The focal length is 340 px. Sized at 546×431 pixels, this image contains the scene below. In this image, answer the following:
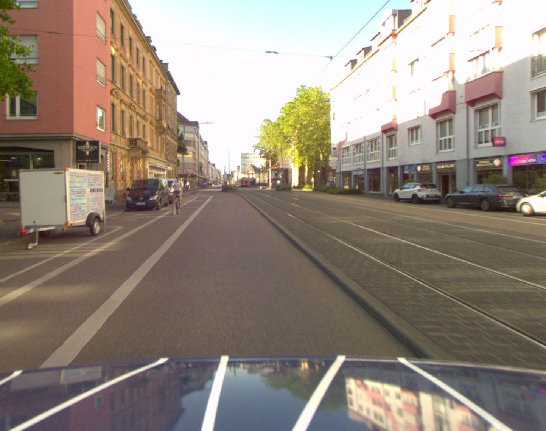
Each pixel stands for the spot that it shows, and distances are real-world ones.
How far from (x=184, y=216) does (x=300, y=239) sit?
672 cm

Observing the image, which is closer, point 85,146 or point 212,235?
point 212,235

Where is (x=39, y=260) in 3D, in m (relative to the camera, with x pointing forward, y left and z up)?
(7.45, 5.47, -1.07)

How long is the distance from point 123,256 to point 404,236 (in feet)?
30.6

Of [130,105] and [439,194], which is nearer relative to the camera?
[130,105]

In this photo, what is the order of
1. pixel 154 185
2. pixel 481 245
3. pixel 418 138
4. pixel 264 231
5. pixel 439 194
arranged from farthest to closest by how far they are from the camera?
pixel 418 138
pixel 439 194
pixel 154 185
pixel 264 231
pixel 481 245

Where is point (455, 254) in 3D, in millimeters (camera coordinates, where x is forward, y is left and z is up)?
(9843, -4596, -956)

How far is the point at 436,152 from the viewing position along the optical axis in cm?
2879

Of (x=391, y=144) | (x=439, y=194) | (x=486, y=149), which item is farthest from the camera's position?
(x=391, y=144)

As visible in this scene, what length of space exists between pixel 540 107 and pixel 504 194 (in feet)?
17.0

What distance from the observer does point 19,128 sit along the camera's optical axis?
1602 centimetres

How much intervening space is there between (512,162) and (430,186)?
13422mm

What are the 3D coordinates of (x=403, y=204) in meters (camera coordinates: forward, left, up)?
(28.80, -9.87, 0.99)

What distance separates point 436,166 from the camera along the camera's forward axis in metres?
28.9

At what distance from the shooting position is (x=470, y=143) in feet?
82.0

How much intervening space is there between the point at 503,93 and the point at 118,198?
85.4 ft

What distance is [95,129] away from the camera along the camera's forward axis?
19.4 m

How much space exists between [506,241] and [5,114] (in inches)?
905

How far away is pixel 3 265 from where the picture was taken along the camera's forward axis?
6962 mm

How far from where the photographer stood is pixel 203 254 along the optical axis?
7.99 meters

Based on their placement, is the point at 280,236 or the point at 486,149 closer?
the point at 280,236

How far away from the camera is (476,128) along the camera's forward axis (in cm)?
2439

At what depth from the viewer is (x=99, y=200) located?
34.9ft
